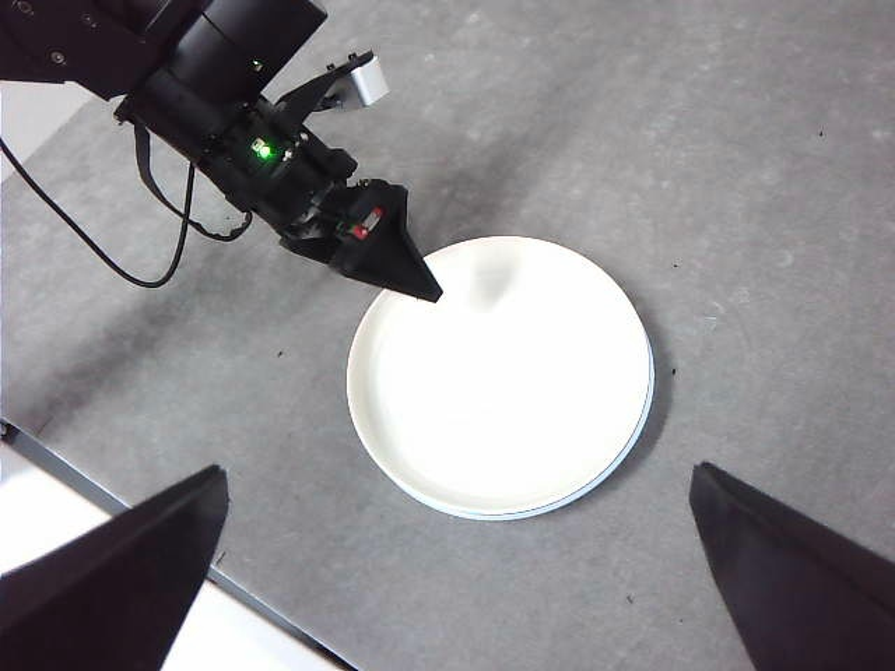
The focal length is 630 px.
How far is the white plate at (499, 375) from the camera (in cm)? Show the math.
Physical size: about 20.1 cm
Edge pixels: (385, 472), (618, 286)
Apparent size = sqrt((618 - 385)^2 + (472 - 286)^2) = 298 px
Depth = focal length * physical size / apparent size = 630 * 20.1 / 298 = 42.5 cm
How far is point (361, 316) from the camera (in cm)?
50.3
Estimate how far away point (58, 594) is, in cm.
7.8
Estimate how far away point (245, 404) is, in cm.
48.6
